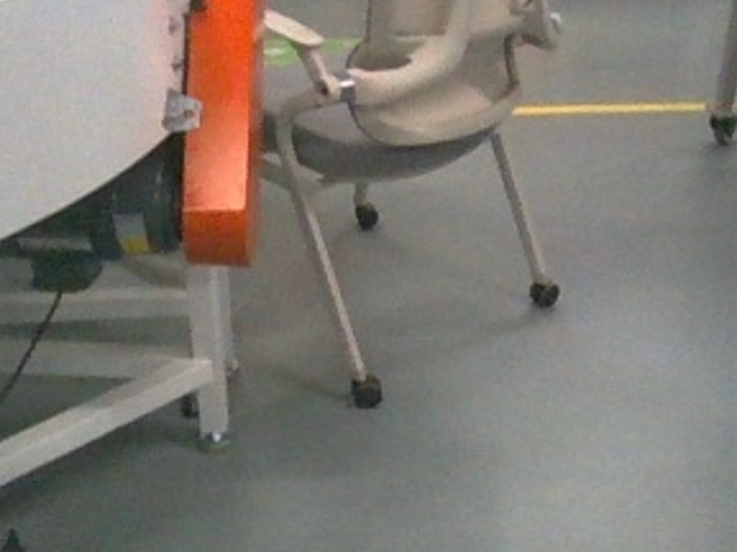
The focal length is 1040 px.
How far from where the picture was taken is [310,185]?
1756 mm

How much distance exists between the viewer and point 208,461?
166.1 centimetres

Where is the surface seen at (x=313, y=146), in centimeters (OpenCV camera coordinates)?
(-9.0, -21.2, 172.1)

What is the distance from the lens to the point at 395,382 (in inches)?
73.04

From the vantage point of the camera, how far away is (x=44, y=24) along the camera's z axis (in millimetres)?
1028

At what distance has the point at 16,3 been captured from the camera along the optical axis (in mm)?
993

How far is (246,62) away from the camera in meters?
1.309

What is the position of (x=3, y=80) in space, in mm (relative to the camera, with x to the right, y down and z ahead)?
(-348, -187, 999)

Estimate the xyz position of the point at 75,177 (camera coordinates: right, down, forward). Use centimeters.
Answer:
(-31.4, -10.5, 111.9)

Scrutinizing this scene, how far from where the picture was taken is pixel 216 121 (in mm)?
1313

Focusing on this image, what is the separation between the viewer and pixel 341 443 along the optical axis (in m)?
1.702

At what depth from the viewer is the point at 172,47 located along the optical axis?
127.4cm
